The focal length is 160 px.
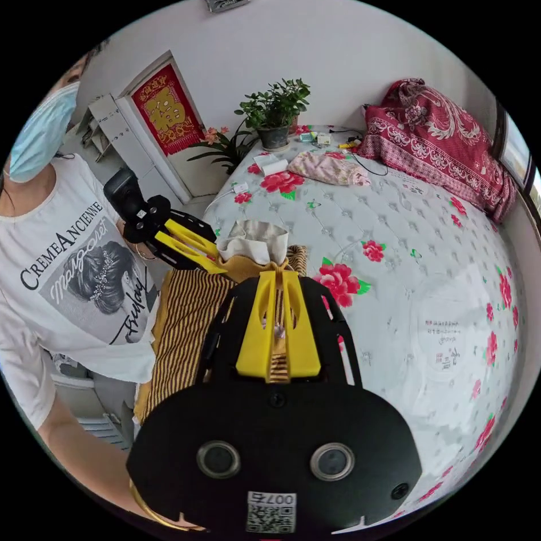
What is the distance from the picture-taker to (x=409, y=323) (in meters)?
0.286

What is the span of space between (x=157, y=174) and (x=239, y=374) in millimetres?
2187

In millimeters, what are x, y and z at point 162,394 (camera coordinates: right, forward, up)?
(-298, 293, -332)

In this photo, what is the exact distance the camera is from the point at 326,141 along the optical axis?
2.191 feet

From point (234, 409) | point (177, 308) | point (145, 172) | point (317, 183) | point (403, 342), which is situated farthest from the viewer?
point (145, 172)

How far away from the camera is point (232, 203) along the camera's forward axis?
0.568 m

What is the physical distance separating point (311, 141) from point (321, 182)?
441 millimetres

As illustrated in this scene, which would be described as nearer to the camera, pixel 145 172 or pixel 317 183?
pixel 317 183

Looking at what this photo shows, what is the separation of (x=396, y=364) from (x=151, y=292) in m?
0.665

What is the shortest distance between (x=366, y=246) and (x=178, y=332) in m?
0.564

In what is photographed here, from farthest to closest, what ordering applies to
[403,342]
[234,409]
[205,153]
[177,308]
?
1. [205,153]
2. [177,308]
3. [403,342]
4. [234,409]

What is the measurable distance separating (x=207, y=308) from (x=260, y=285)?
33.3cm

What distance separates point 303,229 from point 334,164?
328 mm

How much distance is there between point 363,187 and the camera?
503 mm

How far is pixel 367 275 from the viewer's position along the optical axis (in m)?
0.361

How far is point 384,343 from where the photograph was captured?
0.924 feet

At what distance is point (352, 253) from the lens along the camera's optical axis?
396 millimetres

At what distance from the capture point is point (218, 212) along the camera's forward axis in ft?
1.835

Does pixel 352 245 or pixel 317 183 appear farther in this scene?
pixel 317 183

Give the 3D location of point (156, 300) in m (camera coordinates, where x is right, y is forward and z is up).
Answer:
(-0.348, 0.410, -0.088)

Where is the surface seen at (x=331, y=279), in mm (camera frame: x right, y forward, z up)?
(149, 374, -22)

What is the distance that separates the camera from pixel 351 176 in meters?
0.471

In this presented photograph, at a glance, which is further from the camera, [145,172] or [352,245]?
[145,172]
